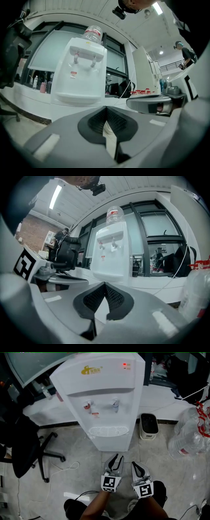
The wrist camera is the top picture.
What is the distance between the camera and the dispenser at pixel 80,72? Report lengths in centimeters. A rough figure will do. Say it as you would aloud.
twenty-seven centimetres
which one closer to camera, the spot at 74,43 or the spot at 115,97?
the spot at 74,43
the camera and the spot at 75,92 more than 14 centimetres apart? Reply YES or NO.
YES
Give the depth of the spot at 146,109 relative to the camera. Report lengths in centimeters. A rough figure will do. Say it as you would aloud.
eight centimetres
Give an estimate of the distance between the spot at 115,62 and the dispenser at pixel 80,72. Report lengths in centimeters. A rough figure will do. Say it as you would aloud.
one hundred thirty-two centimetres
